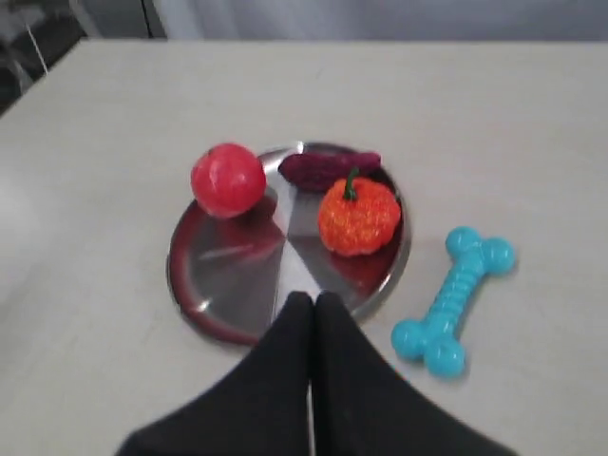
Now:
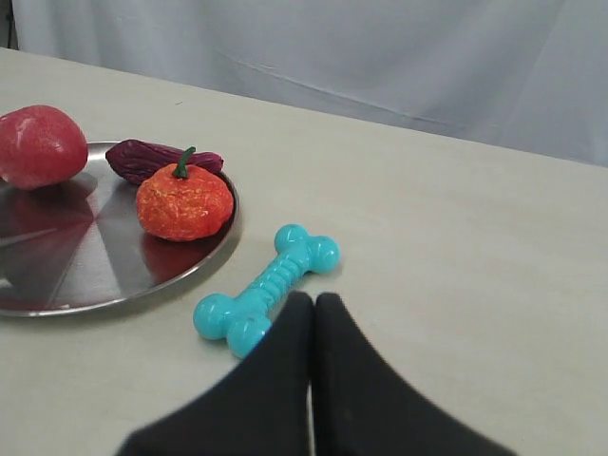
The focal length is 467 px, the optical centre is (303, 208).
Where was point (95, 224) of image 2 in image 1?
[287, 243]
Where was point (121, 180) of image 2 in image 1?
[294, 187]
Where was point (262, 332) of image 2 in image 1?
[454, 356]
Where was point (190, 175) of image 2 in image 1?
[358, 195]
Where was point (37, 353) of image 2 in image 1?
hidden
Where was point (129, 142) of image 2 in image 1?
[296, 157]
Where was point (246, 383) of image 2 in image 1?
on the gripper
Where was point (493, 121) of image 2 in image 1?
out of view
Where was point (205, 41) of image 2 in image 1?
out of view
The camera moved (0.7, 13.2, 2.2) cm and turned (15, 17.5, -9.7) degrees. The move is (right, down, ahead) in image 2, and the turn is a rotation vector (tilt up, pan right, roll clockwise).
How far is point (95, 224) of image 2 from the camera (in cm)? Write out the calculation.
Match in image 1: (287, 243)
Lens distortion: small
With the camera's turn undone = (287, 243) rotated by (-15, -17.5, 9.7) degrees = (115, 361)
Shift in y = 361 - 224 = 137 px
Pixels from centre = 361 - 208 = 153 px
Depth = (focal length · move down - pixels from centre · move ahead) / shift = (467 · 13.2 - 153 · 2.2) / 137 = (6164.4 - 336.6) / 137 = 5827.8 / 137 = 42.5 cm
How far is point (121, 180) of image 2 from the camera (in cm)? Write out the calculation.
Match in image 1: (294, 187)
Lens distortion: small
With the camera's turn undone = (294, 187) rotated by (-15, -17.5, 9.7) degrees = (137, 299)
Shift in y = 299 - 180 = 119 px
Pixels from centre = 299 - 208 = 91 px
Depth = (focal length · move down - pixels from centre · move ahead) / shift = (467 · 13.2 - 91 · 2.2) / 119 = (6164.4 - 200.2) / 119 = 5964.2 / 119 = 50.1 cm
